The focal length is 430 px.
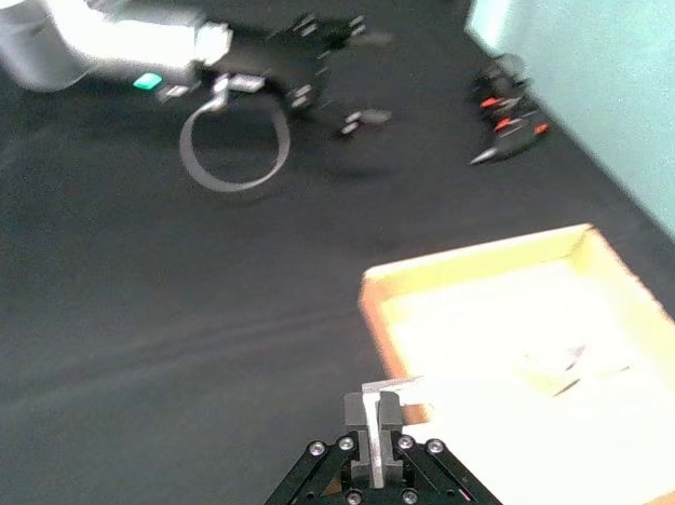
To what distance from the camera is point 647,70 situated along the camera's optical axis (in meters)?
0.665

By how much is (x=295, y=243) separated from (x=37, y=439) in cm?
21.6

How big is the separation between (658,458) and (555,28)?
818 millimetres

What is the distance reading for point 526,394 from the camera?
11.61 inches

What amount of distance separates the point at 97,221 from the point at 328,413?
0.248 metres

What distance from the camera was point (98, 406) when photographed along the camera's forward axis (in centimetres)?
26.6

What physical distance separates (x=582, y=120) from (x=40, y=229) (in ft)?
2.874

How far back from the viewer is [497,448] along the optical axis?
27.1cm

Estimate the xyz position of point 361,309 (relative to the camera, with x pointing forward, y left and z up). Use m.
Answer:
(0.326, -0.018, -0.044)

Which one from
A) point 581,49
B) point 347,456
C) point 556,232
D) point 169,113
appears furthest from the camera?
point 581,49

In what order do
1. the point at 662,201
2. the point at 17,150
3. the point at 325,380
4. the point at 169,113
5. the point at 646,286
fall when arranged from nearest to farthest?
the point at 325,380, the point at 646,286, the point at 17,150, the point at 169,113, the point at 662,201

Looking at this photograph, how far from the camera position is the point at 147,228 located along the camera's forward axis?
1.167 feet

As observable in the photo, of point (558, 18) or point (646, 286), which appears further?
point (558, 18)

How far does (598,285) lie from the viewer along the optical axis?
346mm

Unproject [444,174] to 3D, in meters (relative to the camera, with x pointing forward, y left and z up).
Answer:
(0.434, -0.109, 0.080)

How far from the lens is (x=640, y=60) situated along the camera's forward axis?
2.205 feet

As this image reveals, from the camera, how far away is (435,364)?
304 mm

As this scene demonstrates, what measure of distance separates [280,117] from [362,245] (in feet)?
0.628

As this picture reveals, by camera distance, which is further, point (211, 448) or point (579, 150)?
point (579, 150)

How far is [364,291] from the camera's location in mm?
310

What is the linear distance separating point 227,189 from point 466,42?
17.19 inches

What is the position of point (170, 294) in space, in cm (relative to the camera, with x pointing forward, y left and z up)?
(32.0, 12.6, -3.1)
